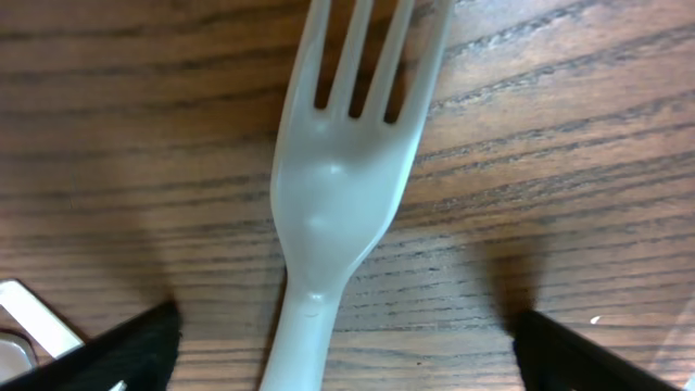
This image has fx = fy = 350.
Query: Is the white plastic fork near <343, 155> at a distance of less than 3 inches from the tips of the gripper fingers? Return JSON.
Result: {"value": true}
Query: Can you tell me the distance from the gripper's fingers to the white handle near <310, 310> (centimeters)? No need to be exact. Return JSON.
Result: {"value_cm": 1}
